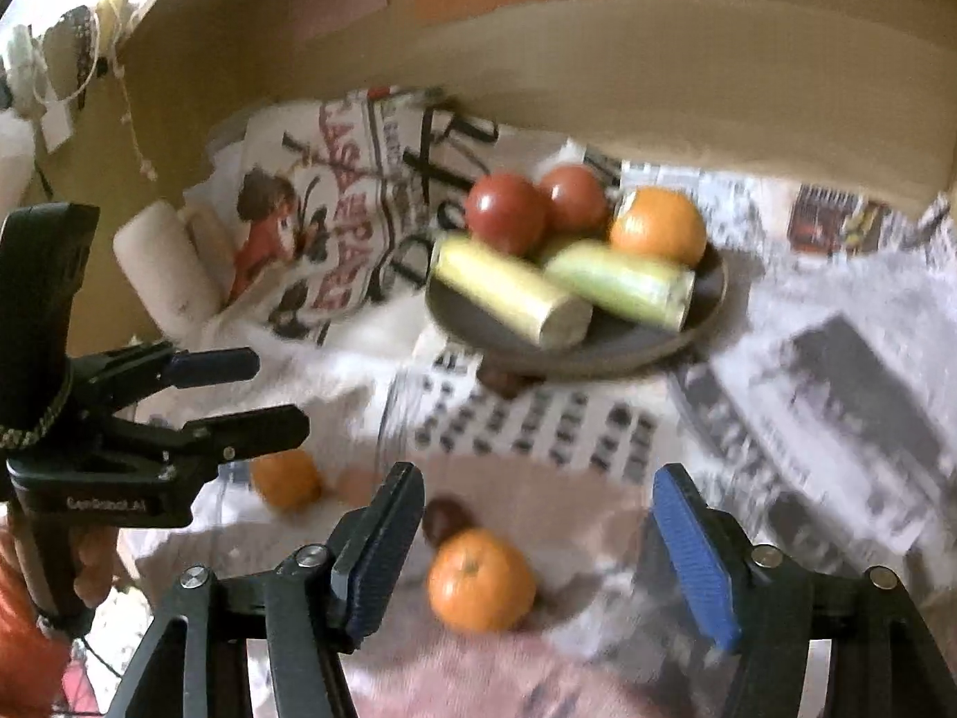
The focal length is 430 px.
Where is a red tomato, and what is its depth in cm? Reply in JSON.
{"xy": [504, 206], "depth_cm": 22.0}
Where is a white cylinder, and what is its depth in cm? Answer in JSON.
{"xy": [180, 296], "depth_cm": 32.1}
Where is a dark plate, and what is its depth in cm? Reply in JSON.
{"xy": [615, 347], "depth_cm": 22.5}
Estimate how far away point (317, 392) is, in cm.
24.4
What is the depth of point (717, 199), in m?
0.34
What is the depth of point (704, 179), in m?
0.34
